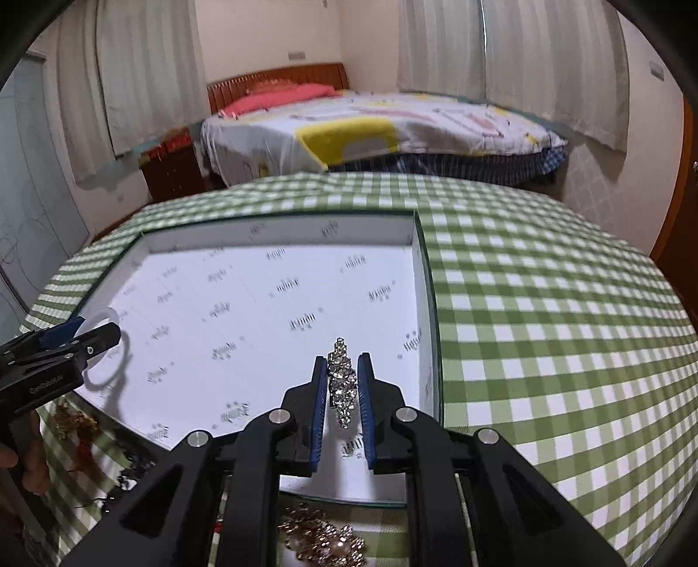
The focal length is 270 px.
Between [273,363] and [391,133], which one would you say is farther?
[391,133]

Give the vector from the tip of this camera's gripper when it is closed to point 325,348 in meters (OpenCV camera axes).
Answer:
(-0.011, -0.006, 0.037)

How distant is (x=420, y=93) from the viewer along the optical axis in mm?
1438

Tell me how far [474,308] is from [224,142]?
4.111 ft

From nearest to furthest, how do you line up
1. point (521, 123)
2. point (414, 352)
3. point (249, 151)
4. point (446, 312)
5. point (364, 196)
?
1. point (414, 352)
2. point (446, 312)
3. point (364, 196)
4. point (249, 151)
5. point (521, 123)

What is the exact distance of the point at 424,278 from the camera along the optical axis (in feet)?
0.549

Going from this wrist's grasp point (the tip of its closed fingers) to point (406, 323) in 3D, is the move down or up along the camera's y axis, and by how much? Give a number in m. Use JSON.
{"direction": "up", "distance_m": 0.020}

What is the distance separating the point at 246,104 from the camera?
1.512 meters

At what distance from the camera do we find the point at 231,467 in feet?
0.201

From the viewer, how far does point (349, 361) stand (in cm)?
13.4

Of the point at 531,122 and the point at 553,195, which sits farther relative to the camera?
the point at 553,195

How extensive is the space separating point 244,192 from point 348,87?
2669mm

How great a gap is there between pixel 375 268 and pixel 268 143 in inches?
19.05

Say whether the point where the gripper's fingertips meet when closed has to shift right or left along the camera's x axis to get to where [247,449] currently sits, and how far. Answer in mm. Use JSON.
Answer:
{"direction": "left", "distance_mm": 26}

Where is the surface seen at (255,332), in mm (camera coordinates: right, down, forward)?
(-60, 23, 180)

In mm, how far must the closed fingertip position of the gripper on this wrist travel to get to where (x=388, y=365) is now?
36

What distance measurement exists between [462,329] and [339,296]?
9.1 centimetres

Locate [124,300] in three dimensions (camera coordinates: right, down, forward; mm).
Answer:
(-239, 1, 225)

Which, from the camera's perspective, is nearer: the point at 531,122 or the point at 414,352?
the point at 414,352

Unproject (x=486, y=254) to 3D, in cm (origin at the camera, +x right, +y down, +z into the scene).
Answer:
(13.7, -4.2, 22.2)

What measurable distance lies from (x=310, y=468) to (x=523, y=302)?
0.195 m

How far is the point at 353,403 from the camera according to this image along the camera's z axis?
12.3 cm

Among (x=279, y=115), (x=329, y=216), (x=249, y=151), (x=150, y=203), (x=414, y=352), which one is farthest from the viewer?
(x=150, y=203)

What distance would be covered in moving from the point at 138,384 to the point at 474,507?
0.706ft

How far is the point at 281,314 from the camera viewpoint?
0.189 meters

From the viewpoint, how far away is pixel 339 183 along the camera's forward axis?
1.286 feet

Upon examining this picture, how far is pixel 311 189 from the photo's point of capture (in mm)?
373
